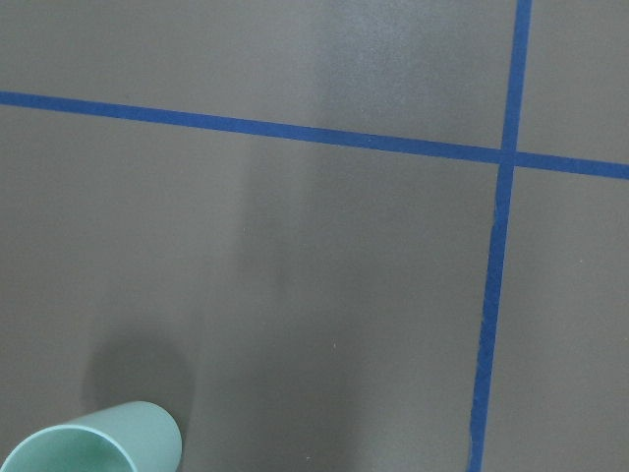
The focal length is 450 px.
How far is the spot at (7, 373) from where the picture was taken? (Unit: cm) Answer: Roughly 31.3 centimetres
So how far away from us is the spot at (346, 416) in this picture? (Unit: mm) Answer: Roughly 295 millimetres
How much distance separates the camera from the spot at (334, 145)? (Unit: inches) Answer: Roughly 12.3 inches
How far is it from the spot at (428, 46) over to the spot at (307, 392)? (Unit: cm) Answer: Roughly 24.9 centimetres
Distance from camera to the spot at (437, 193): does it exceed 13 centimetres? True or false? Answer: True
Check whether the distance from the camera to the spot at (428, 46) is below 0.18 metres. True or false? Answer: False
